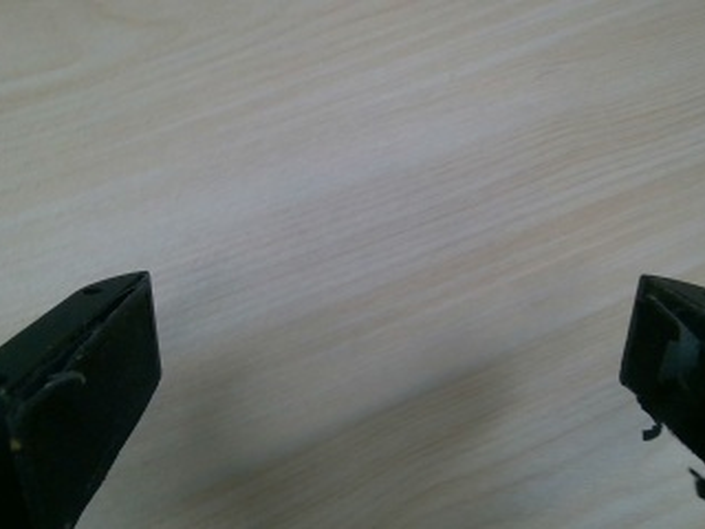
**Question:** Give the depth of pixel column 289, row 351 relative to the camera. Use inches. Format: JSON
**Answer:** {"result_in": 4.6}

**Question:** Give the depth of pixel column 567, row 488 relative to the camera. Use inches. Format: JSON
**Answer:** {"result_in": 4.4}

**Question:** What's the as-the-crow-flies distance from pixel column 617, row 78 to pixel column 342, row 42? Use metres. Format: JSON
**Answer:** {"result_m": 0.089}

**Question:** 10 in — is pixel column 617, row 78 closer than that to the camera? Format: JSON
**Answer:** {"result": true}

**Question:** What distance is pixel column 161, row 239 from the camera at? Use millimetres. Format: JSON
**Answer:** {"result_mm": 124}

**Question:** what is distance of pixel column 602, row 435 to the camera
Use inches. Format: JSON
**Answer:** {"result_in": 4.6}

